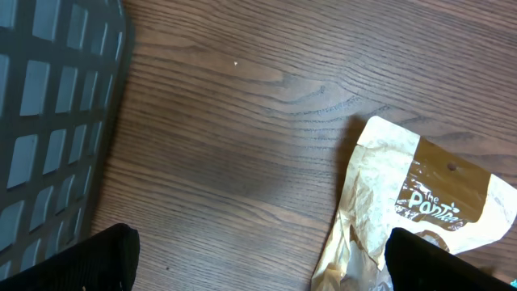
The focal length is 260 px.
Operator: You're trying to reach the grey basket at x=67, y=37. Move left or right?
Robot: left
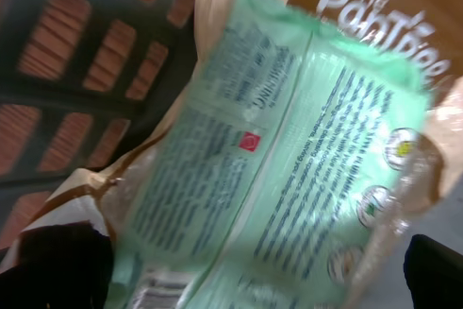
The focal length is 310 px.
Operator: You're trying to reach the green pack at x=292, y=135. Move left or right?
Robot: right
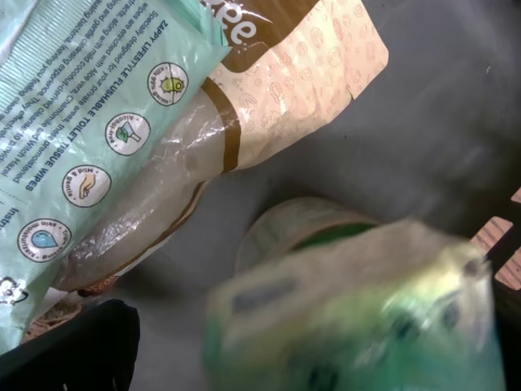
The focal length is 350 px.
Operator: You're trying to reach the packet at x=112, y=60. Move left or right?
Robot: left
